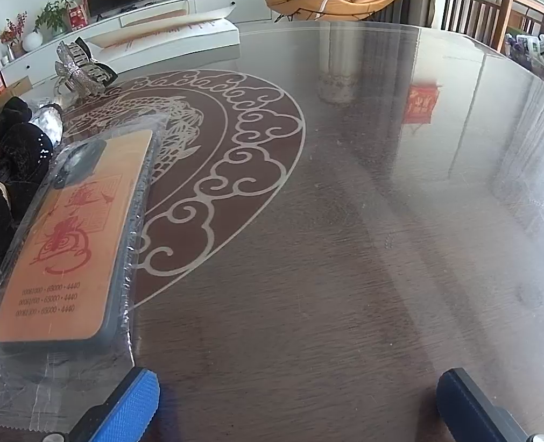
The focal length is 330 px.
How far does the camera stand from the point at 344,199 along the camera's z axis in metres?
0.177

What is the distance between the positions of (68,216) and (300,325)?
143 millimetres

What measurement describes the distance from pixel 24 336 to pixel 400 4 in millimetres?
2837

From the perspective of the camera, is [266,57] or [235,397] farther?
[266,57]

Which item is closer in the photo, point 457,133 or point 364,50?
point 457,133

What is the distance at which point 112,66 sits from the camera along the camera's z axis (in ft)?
1.248

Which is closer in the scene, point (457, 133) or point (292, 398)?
point (292, 398)

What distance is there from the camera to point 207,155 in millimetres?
215

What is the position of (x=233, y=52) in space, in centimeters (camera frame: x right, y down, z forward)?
(-5.2, -21.9, 38.8)

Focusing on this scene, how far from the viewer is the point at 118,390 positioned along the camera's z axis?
87mm

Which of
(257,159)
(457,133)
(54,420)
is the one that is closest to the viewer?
(54,420)

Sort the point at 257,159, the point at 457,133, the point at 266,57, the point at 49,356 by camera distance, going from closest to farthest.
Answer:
the point at 49,356
the point at 257,159
the point at 457,133
the point at 266,57

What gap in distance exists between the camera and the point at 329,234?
16.0cm

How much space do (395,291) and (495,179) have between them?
0.131m

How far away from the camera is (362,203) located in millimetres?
175

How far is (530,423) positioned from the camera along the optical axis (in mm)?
84

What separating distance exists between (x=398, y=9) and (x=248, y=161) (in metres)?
2.675

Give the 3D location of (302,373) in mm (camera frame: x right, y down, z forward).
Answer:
(11, 56, 112)

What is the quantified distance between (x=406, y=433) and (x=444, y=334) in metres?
0.045

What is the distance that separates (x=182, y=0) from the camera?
2.221 meters

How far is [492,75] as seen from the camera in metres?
0.368

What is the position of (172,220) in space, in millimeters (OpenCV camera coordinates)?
(-54, -2, 174)

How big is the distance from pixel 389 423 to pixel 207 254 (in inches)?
4.29
